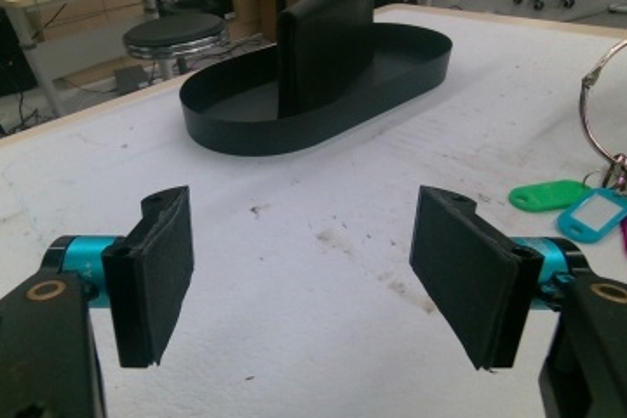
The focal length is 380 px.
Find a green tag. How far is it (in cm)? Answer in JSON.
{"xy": [546, 195], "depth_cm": 22.5}
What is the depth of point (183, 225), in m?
0.099
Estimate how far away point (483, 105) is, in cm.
33.3
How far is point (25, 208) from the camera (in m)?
0.268
